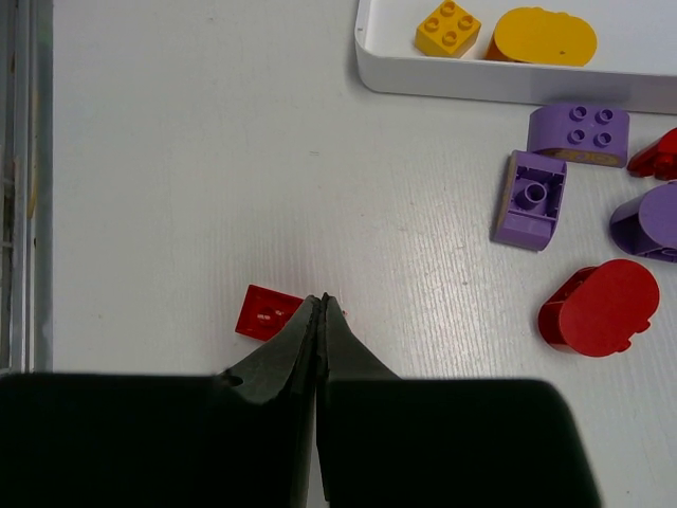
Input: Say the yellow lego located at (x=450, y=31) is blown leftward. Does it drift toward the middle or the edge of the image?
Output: The middle.
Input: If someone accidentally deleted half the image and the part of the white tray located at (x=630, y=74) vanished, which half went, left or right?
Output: Right.
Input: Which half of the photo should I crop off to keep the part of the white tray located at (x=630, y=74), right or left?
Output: Left.
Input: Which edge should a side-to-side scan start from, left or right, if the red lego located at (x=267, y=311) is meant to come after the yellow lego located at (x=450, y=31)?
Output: Right.
